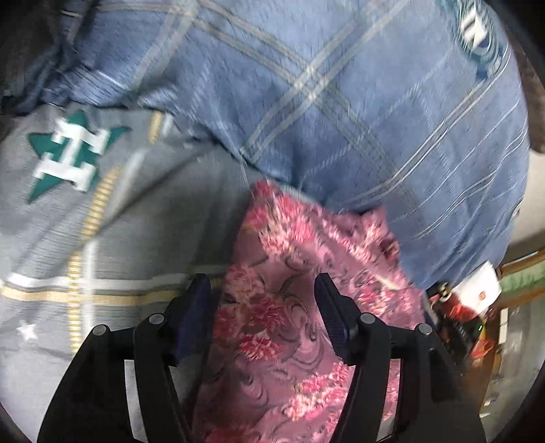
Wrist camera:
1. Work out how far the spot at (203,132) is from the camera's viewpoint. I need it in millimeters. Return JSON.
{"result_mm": 155}
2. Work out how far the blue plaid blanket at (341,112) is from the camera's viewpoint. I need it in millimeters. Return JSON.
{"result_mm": 146}
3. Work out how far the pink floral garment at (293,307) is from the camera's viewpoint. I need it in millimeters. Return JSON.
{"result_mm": 121}
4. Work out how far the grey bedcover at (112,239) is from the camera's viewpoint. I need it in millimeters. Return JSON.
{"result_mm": 106}
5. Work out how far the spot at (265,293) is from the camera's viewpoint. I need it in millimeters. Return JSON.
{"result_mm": 120}
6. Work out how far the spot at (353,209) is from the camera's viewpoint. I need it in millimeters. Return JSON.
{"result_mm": 221}
